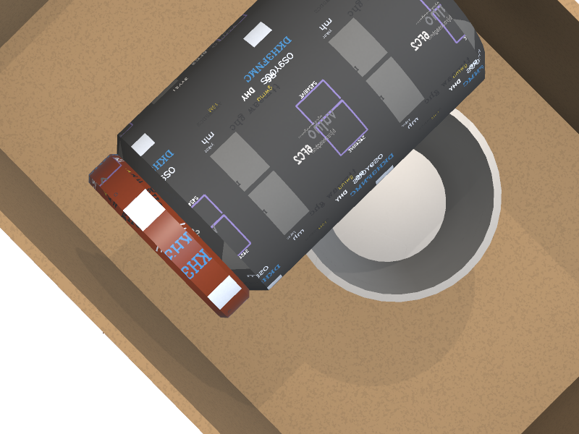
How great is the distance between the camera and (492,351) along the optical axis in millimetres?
733

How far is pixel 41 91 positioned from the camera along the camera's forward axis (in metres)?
0.74

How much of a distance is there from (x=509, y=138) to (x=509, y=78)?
0.03m

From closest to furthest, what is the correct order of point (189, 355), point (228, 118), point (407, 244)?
1. point (228, 118)
2. point (189, 355)
3. point (407, 244)

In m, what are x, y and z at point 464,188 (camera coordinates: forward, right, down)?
(0.697, 0.075, -0.012)

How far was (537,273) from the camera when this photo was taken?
73.4 cm

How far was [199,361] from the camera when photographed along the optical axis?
0.70m

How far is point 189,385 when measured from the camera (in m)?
0.61

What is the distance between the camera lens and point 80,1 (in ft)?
2.43

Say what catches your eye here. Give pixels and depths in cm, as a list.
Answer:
- jar [284, 133]: 57.1 cm

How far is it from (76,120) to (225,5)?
8.6 cm

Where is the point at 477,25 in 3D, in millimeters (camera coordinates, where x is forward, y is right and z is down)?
(723, 84, -85)

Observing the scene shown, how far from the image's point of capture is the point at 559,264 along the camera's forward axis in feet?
2.41

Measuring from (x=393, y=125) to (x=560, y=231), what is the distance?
0.18 meters

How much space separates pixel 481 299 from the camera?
734 millimetres

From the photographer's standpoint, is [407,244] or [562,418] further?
[407,244]

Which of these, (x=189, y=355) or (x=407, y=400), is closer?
(x=189, y=355)
